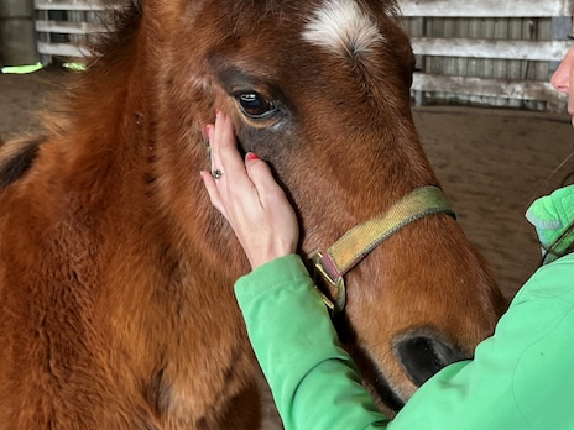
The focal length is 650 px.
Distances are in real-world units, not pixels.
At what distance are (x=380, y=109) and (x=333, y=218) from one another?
222 mm

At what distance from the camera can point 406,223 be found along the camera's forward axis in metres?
1.14

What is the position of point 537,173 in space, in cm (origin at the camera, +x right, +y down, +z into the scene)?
(236, -38, 593)

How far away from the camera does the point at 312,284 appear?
1143 mm

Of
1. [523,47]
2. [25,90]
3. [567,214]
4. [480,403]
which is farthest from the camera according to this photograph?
[25,90]

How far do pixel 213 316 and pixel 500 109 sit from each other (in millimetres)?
8452

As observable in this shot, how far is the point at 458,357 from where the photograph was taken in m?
1.05

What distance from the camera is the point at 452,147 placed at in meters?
7.06

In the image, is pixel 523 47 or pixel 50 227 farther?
pixel 523 47

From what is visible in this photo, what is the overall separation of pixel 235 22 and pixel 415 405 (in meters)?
0.82

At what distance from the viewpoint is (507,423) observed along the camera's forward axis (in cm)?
77

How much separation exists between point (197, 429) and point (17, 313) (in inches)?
18.9

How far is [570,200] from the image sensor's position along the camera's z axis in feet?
3.39

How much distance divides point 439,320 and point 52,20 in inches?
648

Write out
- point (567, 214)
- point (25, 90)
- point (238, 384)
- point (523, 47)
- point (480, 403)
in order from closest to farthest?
point (480, 403)
point (567, 214)
point (238, 384)
point (523, 47)
point (25, 90)

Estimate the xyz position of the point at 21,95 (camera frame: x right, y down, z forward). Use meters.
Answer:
(-4.31, -1.99, 11.30)

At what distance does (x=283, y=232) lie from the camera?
3.96ft

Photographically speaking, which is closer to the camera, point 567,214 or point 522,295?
point 522,295

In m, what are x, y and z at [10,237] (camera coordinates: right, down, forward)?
(-0.64, 0.05, 1.65)

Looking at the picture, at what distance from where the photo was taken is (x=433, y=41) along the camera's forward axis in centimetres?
956

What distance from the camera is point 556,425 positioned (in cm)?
77

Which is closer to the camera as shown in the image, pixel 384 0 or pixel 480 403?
pixel 480 403

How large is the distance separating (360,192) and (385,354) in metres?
0.29
